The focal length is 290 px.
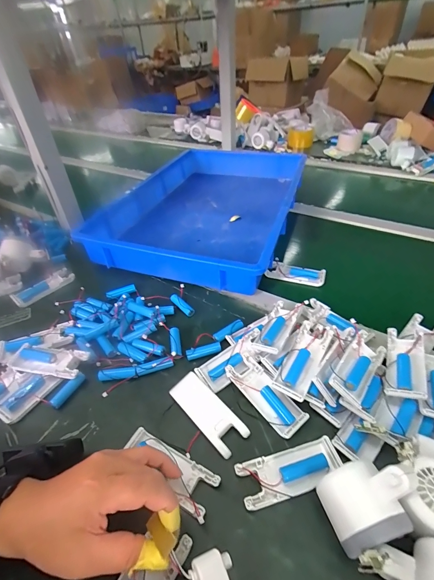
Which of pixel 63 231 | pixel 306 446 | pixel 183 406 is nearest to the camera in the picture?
pixel 306 446

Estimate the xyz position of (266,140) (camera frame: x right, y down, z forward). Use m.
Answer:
(0.179, -0.543, 1.057)

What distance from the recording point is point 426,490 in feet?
0.802

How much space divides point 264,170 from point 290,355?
0.664 m

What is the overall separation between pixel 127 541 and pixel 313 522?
6.65 inches

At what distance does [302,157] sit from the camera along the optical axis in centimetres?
77.4

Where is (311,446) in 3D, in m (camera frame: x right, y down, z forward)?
(0.103, 0.170, 0.319)

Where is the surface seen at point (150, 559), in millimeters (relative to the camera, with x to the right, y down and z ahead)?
(-49, 200, 218)

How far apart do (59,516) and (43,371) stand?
0.225 meters

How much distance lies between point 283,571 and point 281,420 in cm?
12.8

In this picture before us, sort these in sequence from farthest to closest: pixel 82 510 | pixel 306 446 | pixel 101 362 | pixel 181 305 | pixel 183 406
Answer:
1. pixel 181 305
2. pixel 101 362
3. pixel 183 406
4. pixel 306 446
5. pixel 82 510

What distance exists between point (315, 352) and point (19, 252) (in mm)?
564

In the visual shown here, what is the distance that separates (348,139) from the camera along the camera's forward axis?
1.008 m

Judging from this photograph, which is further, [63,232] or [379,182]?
[379,182]

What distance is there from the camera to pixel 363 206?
1010 mm

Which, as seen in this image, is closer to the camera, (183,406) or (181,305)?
(183,406)

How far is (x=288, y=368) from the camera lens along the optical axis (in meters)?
0.356

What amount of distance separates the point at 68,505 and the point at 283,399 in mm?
236

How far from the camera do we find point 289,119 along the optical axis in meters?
1.184

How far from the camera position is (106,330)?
1.452ft

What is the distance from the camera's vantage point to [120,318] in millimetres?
460

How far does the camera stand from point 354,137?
999 mm
